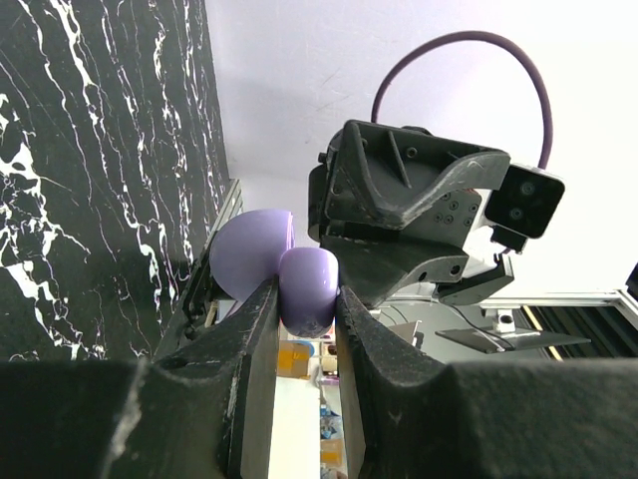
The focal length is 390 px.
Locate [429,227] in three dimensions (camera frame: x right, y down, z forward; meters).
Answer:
(0.077, -0.010, 0.257)

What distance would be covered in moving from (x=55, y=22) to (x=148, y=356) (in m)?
0.300

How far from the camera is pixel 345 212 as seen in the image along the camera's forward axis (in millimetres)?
240

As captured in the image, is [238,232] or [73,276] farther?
[73,276]

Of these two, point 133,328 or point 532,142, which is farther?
point 532,142

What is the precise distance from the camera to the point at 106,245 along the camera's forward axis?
32.2 cm

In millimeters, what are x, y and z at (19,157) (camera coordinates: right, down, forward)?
(-173, -50, 228)

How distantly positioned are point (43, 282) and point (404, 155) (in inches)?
9.38

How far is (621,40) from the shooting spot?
25.42 inches

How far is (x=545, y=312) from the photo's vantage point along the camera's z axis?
121.27 inches

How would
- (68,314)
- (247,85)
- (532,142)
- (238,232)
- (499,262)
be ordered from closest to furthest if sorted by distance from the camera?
(238,232) < (68,314) < (499,262) < (247,85) < (532,142)

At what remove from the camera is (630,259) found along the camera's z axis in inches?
35.66

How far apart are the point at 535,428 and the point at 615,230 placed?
1057 mm

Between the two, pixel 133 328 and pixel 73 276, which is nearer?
pixel 73 276

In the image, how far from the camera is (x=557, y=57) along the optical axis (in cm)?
66.3

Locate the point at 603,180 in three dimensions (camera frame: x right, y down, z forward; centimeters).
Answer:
(59.8, -12.7, 79.1)

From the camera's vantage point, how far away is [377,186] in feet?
0.583

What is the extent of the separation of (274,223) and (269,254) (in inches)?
0.48

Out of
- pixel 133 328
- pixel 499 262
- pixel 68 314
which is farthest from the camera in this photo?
pixel 499 262

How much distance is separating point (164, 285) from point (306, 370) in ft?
2.143

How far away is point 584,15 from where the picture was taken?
62.7 cm

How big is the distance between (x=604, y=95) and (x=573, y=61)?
0.309 feet

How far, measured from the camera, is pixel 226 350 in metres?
0.082
